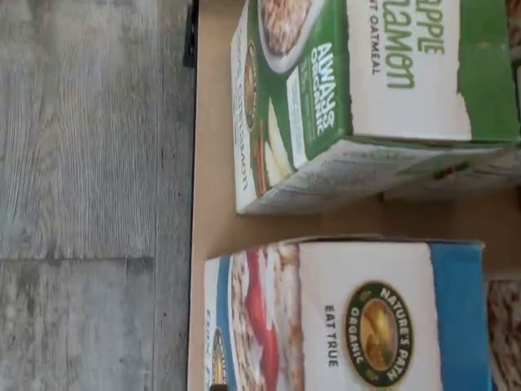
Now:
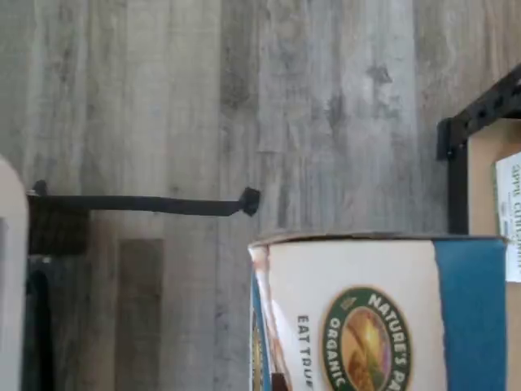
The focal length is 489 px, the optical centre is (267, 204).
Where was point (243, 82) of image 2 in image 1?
out of view
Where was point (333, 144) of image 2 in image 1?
[31, 34]
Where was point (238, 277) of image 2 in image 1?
out of view
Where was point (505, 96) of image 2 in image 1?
out of view
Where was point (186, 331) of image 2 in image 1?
out of view
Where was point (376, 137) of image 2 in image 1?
[98, 28]
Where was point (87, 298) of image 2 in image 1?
out of view
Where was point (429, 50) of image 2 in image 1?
out of view
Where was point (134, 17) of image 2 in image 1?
out of view
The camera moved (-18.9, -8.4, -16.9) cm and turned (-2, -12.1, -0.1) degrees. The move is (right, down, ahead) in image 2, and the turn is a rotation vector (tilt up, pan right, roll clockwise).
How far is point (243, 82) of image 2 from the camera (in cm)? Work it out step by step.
Match in image 1: out of view, so can't triangulate
Depth by eye: about 62.5 cm
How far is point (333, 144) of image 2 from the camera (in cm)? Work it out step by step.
Match in image 1: (31, 34)
Lens distortion: small
Without the rotation = (31, 34) rotated by (2, 12.1, 0.1) degrees = (146, 28)
Disparity in x = 146 - 333 = -187 px
Pixels from centre = 146 - 267 = -121 px
Depth = (focal length * move right - pixels from centre * move ahead) / disparity = (489 * (-18.9) - (-121) * (-16.9)) / (-187) = (-9242.1 - 2044.9) / (-187) = -11287 / (-187) = 60.4 cm
